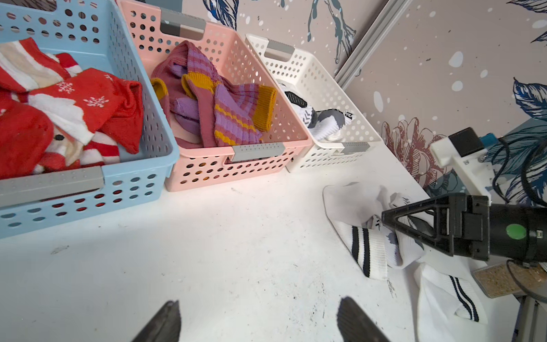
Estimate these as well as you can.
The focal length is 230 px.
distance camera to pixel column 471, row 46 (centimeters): 61
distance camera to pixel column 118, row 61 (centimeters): 32
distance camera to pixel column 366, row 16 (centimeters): 75
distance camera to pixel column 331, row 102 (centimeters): 57
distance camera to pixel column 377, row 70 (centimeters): 78
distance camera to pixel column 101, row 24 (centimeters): 33
